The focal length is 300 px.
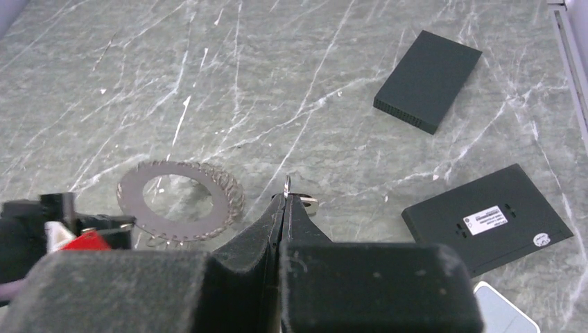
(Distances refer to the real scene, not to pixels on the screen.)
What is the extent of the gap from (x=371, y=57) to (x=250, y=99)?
0.714 feet

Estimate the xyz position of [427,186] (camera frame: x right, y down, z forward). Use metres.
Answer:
(0.174, 0.029, 0.407)

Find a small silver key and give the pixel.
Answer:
(310, 202)

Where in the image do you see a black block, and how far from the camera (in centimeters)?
(428, 80), 45.0 centimeters

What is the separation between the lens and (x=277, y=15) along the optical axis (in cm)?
58.6

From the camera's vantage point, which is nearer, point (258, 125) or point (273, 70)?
point (258, 125)

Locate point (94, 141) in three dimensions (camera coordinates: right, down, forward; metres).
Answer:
(-0.350, -0.041, 0.510)

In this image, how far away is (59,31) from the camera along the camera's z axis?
2.132 feet

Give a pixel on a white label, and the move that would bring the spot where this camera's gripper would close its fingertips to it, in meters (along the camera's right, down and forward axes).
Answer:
(489,218), offset (0.233, 0.046, 0.208)

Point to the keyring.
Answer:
(182,200)

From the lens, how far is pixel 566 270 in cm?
34.6

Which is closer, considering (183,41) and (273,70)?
(273,70)

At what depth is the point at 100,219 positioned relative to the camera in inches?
8.18

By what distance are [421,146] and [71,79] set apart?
654 millimetres

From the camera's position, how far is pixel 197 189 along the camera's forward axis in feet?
1.468

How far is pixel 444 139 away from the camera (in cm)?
43.4

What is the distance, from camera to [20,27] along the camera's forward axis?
2.206ft

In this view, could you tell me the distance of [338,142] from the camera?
1.482 feet

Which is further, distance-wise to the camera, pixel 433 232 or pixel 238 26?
pixel 238 26

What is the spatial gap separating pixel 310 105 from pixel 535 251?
0.349 metres

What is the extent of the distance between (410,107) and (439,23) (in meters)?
0.212
